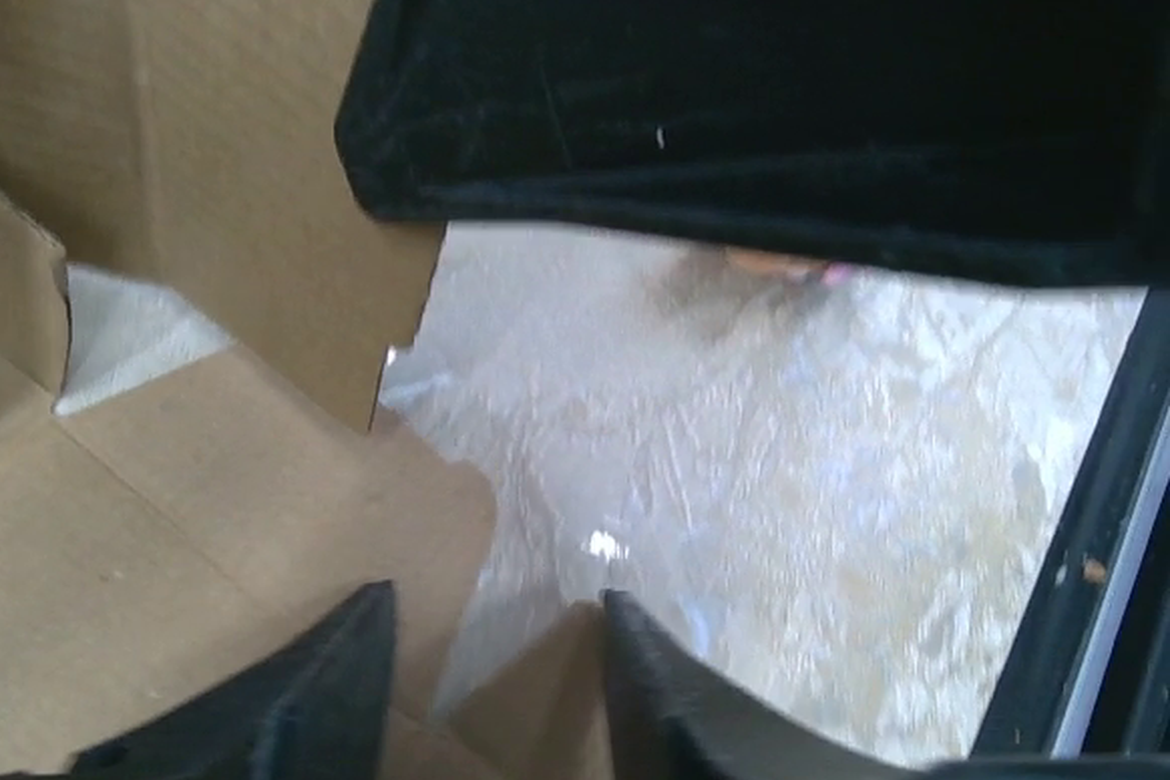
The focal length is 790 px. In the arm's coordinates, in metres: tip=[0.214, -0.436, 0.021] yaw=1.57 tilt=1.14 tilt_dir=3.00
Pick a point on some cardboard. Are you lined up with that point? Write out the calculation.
Cardboard: at (91, 565)
Going straight down, the gripper lands at: (480, 613)
Error right in the picture ≈ -0.071 m
Error up in the picture ≈ 0.005 m
Picture right, in the arm's axes = (cos(yaw), sin(yaw)) = (cos(1.57), sin(1.57)) = (0.001, 1.000)
Picture up, in the arm's axes = (-sin(yaw), cos(yaw)) = (-1.000, 0.001)
Move = error right * picture right + error up * picture up = -0.071 * (0.001, 1.000) + 0.005 * (-1.000, 0.001) = (-0.005, -0.071) m
Goal = tip + move = (0.214, -0.436) + (-0.005, -0.071) = (0.209, -0.507) m
Distance to move = sqrt((-0.005)^2 + (-0.071)^2) = 0.071 m
Lined up (within 0.02 m)? 0.071 >= 0.02, so no
